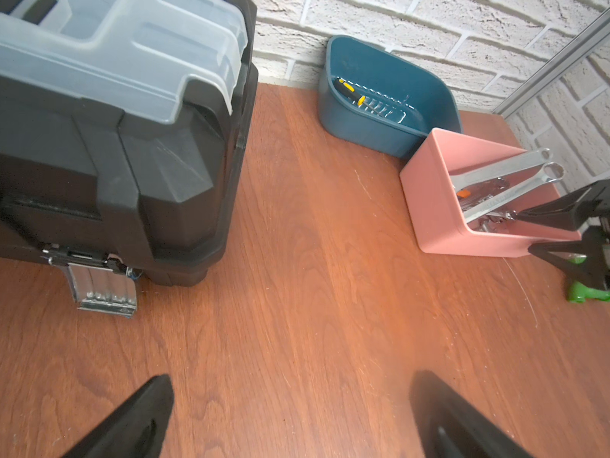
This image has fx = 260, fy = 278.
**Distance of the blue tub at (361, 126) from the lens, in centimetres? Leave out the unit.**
39

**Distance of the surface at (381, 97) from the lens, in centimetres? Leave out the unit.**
50

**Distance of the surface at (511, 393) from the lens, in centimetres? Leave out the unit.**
35

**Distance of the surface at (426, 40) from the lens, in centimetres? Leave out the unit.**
48

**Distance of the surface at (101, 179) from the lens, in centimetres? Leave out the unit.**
11

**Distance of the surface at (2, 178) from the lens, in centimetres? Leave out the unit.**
11

